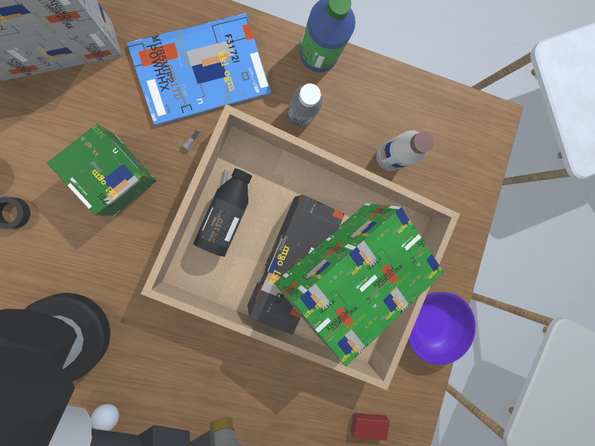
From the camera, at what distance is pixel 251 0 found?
1.463 metres

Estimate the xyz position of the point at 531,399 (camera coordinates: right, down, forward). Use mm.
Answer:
(707, 534, 1134)

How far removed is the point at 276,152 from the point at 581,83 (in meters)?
1.082

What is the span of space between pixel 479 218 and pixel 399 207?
26.8cm

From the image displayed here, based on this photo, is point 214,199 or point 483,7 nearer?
point 214,199

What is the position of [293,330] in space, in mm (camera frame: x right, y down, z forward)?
(-6, 162, 564)

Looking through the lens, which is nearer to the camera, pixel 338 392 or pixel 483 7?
pixel 338 392

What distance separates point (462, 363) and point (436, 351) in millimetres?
1109

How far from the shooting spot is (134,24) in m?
0.601

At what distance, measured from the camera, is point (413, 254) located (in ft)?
1.675

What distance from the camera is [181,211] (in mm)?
541

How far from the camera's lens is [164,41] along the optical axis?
597 mm

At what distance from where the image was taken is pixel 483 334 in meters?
1.609

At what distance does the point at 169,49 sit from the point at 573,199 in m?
1.783

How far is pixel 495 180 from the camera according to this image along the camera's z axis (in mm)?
686

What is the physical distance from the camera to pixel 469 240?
2.233ft
